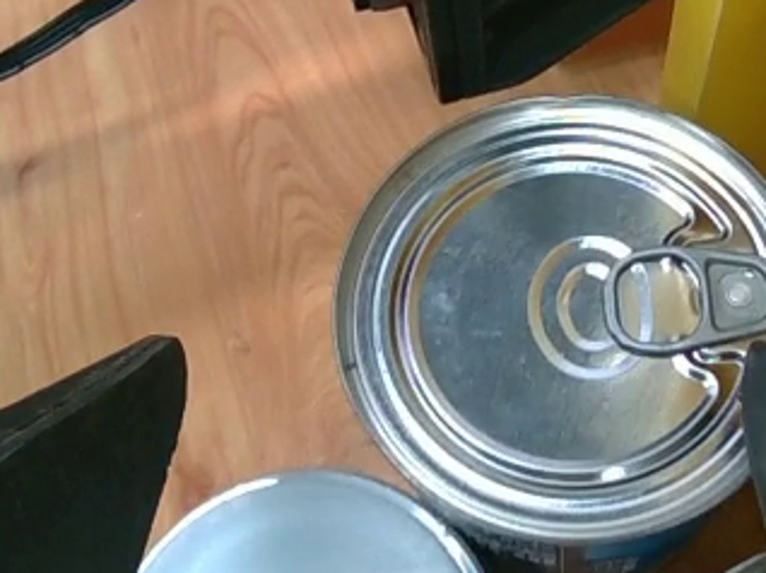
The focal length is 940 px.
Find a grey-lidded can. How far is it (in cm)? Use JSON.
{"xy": [562, 278], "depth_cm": 17.2}
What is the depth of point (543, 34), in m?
0.203
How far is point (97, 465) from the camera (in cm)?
12.0
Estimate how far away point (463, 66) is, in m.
0.187
